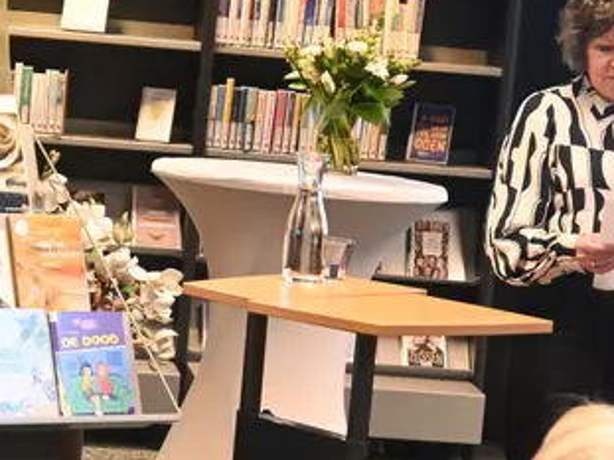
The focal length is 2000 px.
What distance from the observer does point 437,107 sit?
7538mm

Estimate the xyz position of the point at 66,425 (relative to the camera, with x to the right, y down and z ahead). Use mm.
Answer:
(-463, 376, 3833)

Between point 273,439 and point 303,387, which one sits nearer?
point 273,439

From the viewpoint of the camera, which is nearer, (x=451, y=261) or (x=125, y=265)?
(x=125, y=265)

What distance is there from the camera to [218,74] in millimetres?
7557

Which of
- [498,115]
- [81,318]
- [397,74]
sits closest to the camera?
[81,318]

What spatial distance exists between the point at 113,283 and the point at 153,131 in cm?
326

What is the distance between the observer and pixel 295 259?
14.2 ft

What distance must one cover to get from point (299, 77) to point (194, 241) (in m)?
1.87

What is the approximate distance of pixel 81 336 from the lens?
3890 mm

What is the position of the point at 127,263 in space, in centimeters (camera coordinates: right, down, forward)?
(-37, 7, 410)

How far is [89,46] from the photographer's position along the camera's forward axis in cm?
752

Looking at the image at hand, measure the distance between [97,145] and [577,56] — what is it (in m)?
2.91

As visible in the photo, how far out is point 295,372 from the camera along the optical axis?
18.7 feet

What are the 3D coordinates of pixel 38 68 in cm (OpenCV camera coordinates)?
(-99, -60, 741)

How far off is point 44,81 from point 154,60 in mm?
479

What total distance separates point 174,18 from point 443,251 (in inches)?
52.2

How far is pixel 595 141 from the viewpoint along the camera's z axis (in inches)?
175

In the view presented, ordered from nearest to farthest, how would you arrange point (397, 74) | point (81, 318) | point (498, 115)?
point (81, 318) < point (397, 74) < point (498, 115)

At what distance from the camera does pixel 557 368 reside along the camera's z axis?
4.30 m

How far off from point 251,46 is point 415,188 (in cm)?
171

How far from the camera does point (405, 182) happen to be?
587cm

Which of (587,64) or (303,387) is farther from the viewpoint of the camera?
(303,387)
